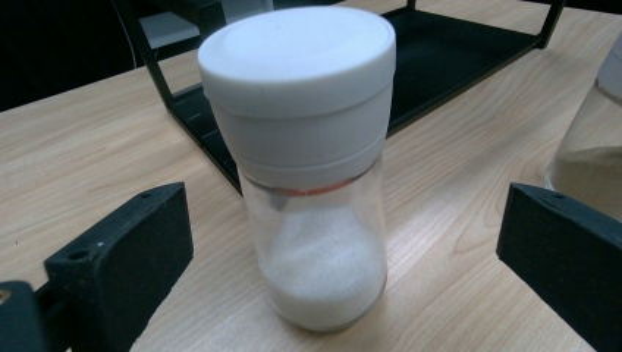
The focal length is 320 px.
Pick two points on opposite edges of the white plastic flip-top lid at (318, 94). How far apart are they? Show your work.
Real span ≈ 4.9 cm
Edge pixels: (215, 113), (391, 81)
Span in the image = √((391 - 215)² + (113 - 81)²) = 179 px
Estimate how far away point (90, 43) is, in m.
1.637
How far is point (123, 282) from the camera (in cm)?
6.4
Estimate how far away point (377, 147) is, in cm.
9.9
